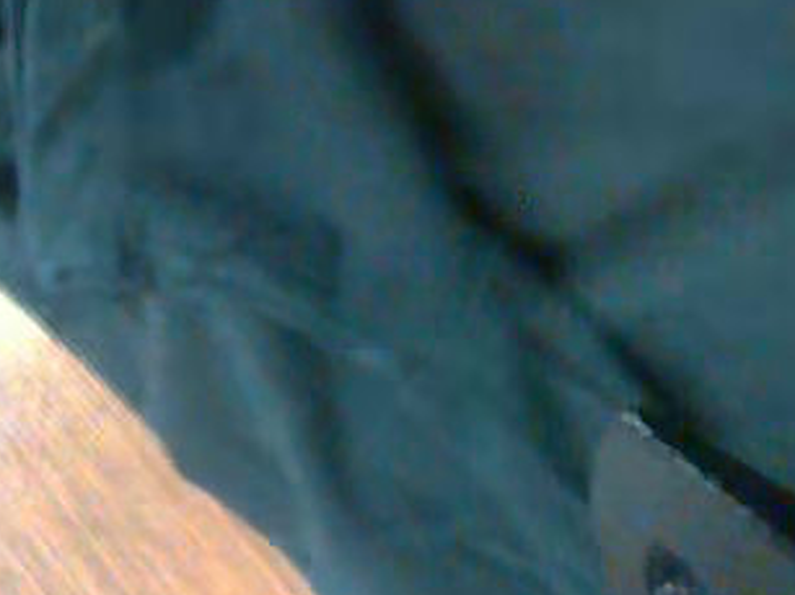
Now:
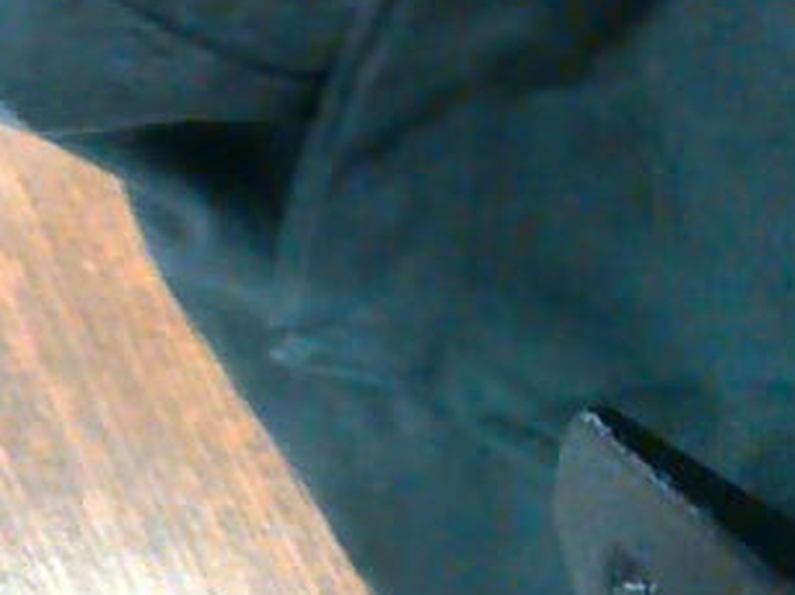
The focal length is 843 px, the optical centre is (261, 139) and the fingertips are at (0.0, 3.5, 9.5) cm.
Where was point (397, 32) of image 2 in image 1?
[32, 55]
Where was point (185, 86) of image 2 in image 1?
out of view
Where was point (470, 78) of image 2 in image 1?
[87, 69]
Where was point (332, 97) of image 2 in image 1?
[15, 106]
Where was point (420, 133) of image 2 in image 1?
[82, 113]
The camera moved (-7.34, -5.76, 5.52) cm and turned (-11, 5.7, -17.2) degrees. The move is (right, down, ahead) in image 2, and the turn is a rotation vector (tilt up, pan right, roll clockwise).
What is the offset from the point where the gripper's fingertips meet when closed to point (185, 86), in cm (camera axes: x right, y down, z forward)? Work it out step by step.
In image 1: out of view, so can't triangulate
Depth ≈ 11.9 cm
Right of the camera = (x - centre x) * depth / focal length = (185 - 261) * 11.9 / 843 = -1.1 cm
Down from the camera = (y - centre y) * depth / focal length = (86 - 139) * 11.9 / 843 = -0.7 cm
Offset = (right, down, depth) - fingertips = (-1.1, -0.7, 11.9) - (0.0, 3.5, 9.5) = (-1.1, -4.2, 2.4) cm
If I closed now, would that point be between the fingertips? no
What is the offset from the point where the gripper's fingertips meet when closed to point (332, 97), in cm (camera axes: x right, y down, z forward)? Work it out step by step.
In image 1: (15, 106)
Lens distortion: small
With the camera's turn undone = (15, 106) rotated by (11, -5.7, 17.2) degrees = (-41, -152)
Shift in x = -41 - 332 = -373 px
Pixels from centre = -41 - 261 = -302 px
Depth = (focal length * move right - pixels from centre * move ahead) / shift = (843 * (-7.34) - (-302) * 5.52) / (-373) = (-6187.62 - (-1667.04)) / (-373) = -4520.58 / (-373) = 12.1 cm
Right of the camera = (x - centre x) * depth / focal length = (332 - 261) * 12.1 / 843 = 1.0 cm
Down from the camera = (y - centre y) * depth / focal length = (97 - 139) * 12.1 / 843 = -0.6 cm
Offset = (right, down, depth) - fingertips = (1.0, -0.6, 12.1) - (0.0, 3.5, 9.5) = (1.0, -4.1, 2.6) cm
If I closed now, would that point be between the fingertips? no
